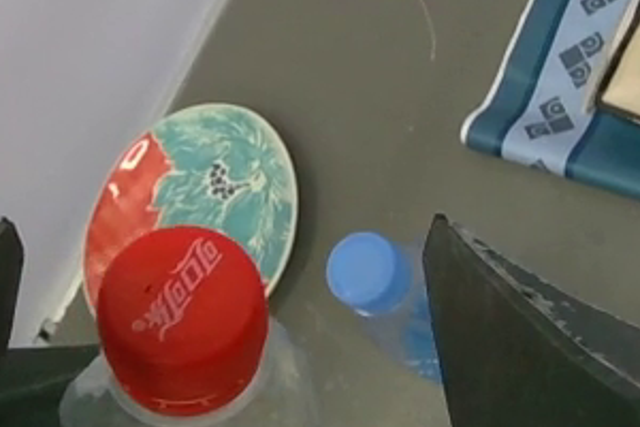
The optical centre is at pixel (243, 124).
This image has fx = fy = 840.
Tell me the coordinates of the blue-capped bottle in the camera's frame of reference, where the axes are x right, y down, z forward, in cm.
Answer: (5.5, 6.2, 34.9)
